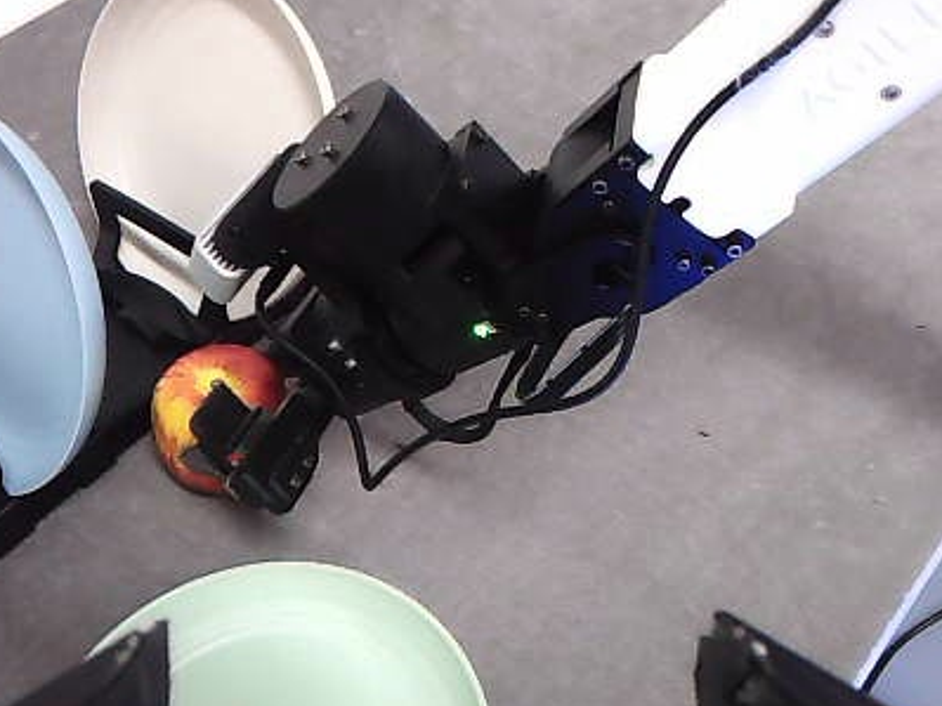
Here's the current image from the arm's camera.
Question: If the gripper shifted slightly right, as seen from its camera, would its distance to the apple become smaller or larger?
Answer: Larger

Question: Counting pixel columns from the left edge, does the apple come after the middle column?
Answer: No

